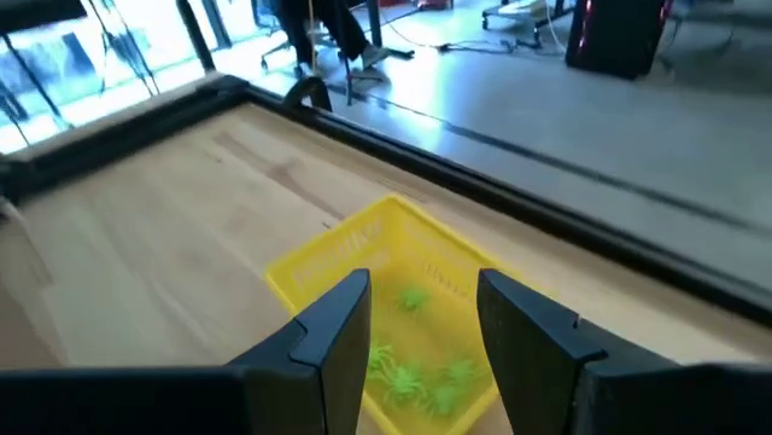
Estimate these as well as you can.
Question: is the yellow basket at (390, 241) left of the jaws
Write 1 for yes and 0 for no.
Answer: 1

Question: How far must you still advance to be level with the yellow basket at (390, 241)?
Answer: ~18.6 cm

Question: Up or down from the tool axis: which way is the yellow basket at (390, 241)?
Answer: down

